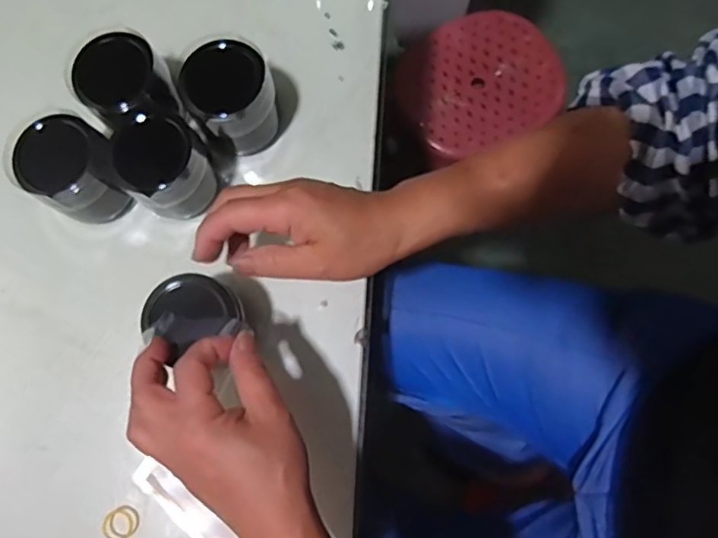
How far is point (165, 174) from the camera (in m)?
0.41
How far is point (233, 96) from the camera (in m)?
0.41
